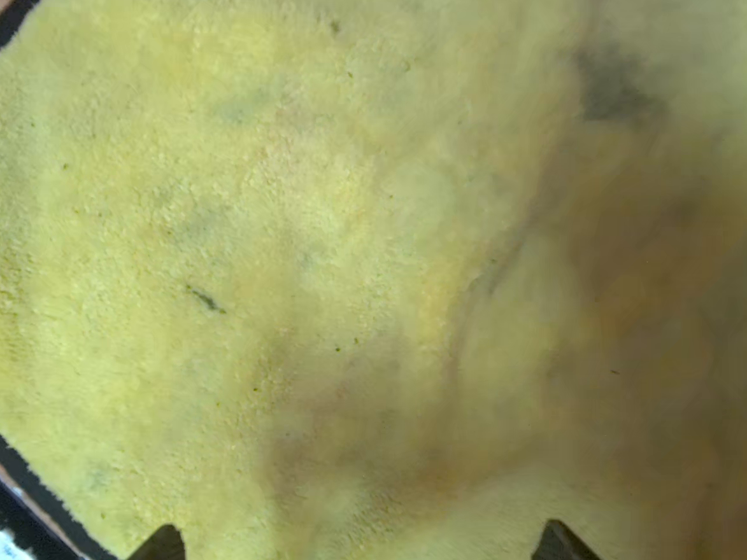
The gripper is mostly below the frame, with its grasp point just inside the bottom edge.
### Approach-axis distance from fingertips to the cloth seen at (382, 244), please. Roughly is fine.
6 centimeters

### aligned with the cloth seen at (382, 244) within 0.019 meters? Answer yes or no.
no

